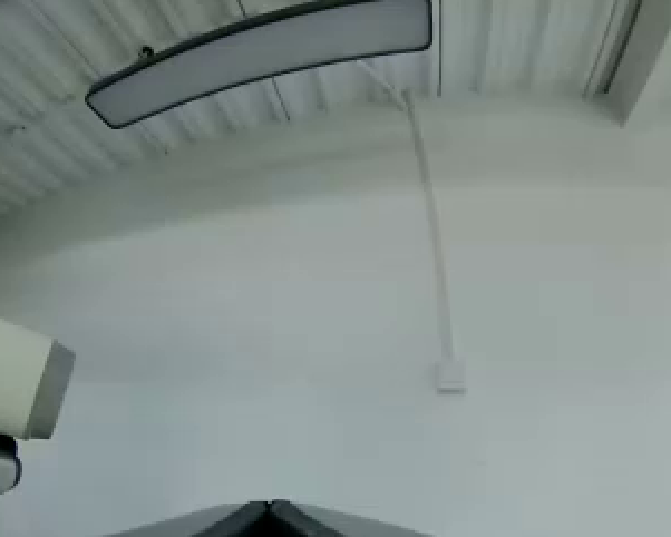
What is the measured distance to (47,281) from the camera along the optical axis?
1.461 meters

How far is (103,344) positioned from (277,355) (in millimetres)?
821

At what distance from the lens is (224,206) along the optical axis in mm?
1400

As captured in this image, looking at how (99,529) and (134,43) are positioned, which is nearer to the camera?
(99,529)

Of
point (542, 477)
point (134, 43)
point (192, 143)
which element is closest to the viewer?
point (542, 477)

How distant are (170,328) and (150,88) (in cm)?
86.1

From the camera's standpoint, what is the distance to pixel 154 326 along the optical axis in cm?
120.7

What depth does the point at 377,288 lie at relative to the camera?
3.689 ft

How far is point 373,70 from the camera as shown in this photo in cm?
137.2

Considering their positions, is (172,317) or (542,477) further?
(172,317)

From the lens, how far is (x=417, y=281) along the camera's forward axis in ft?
3.654

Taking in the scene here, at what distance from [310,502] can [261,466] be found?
0.194m

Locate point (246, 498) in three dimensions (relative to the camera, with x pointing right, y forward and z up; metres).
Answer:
(-0.267, 0.879, -0.724)

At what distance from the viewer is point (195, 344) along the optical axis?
3.752 feet

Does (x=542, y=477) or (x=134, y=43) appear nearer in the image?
(x=542, y=477)

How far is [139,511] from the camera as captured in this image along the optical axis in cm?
88.5

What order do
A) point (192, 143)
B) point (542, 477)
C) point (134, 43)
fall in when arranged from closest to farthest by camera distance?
point (542, 477) < point (134, 43) < point (192, 143)

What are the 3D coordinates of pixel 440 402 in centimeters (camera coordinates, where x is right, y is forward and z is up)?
(32.0, 94.0, -38.1)

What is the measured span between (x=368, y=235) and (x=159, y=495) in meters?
1.211

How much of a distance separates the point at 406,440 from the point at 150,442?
0.912 metres

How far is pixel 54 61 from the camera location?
42.91 inches

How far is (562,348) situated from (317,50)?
44.15 inches

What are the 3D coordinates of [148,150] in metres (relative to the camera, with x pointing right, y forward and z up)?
(-0.980, 1.665, 0.683)
